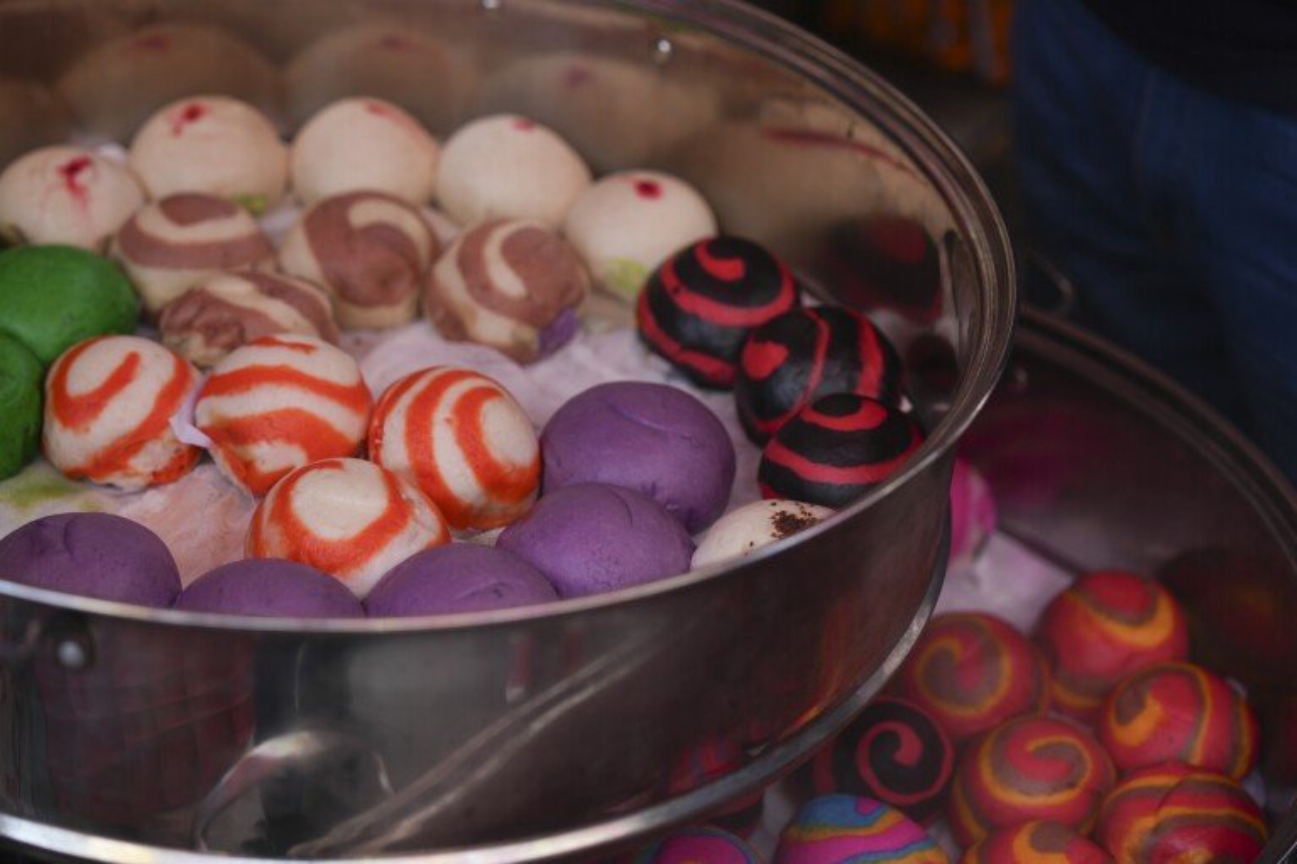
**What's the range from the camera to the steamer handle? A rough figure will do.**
75 cm

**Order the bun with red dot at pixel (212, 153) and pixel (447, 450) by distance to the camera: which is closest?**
Pixel (447, 450)

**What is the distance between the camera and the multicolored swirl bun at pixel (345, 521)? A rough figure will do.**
84 cm

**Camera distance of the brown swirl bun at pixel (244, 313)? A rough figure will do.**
96 cm

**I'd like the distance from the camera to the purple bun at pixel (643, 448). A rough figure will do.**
90 cm

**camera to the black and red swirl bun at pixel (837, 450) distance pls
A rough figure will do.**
89 cm

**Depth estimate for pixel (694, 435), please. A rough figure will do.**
91 cm

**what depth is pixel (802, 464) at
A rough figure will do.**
89 cm

